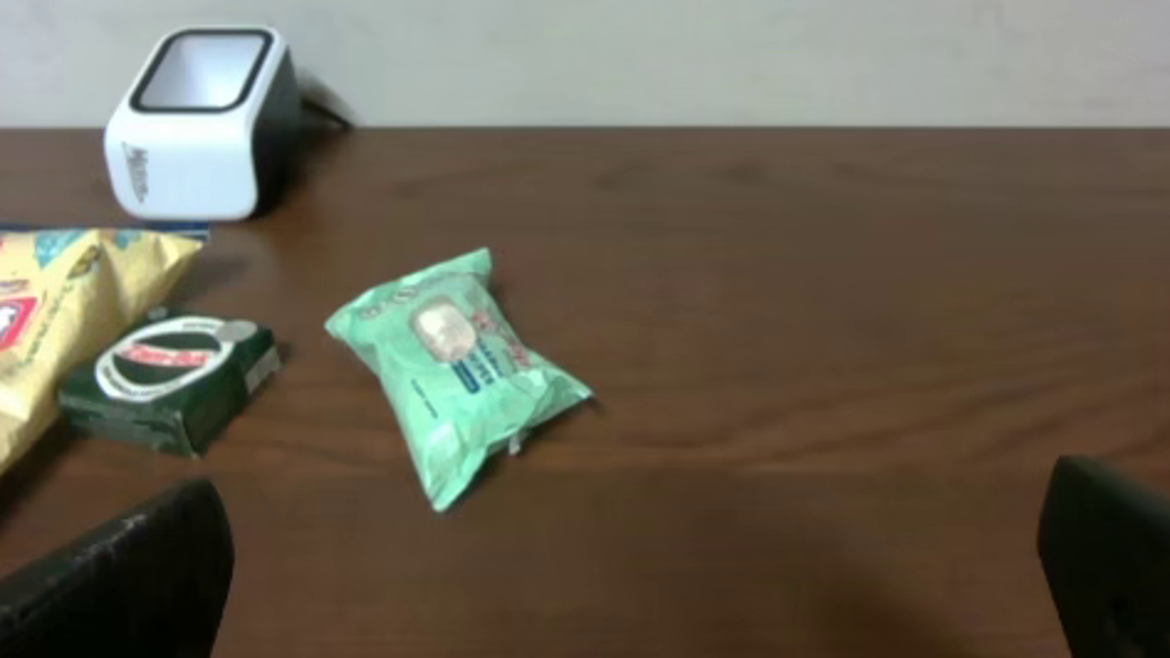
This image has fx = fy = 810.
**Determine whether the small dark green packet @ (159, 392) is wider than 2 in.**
yes

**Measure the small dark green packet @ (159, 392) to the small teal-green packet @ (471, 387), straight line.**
5.1 in

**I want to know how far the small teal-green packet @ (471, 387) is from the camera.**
12.5 in

